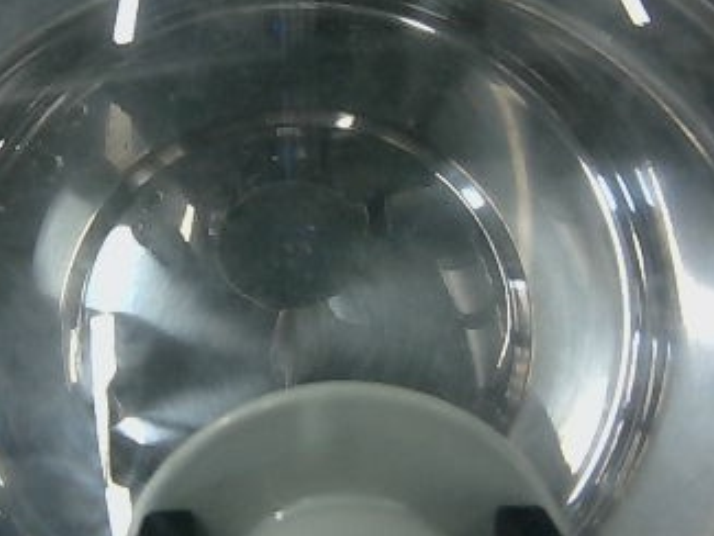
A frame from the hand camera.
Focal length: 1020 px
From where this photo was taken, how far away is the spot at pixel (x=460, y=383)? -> 257 millimetres.
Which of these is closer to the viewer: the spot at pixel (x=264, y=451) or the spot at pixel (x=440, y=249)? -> The spot at pixel (x=264, y=451).
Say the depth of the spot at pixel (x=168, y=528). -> 141 millimetres.
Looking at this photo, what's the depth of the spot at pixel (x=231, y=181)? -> 239 millimetres.
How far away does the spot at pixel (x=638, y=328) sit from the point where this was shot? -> 243 millimetres.
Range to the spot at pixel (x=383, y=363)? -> 253 millimetres.
